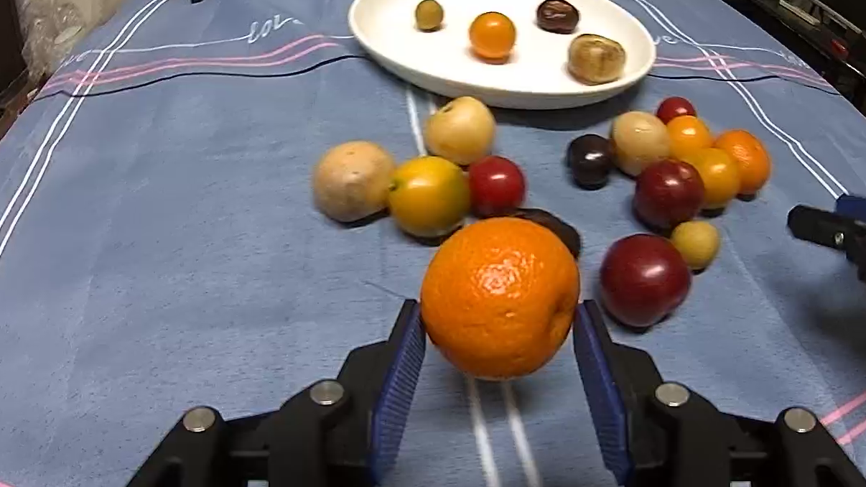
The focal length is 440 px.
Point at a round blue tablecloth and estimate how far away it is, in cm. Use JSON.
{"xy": [138, 208], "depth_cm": 19.3}
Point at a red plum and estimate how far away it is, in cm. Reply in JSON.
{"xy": [645, 278], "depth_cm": 17.2}
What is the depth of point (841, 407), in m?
0.148
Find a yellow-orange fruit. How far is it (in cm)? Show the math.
Position in the image: (428, 195)
Edge pixels: (388, 191), (470, 205)
Size in pixels = sqrt((470 - 388)**2 + (205 - 191)**2) = 83 px
Physical size ~ 3.9 cm
Distance = focal length * physical size / size in pixels = 440 * 3.9 / 83 = 20.7 cm
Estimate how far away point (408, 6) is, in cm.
38.4
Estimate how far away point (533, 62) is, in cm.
34.7
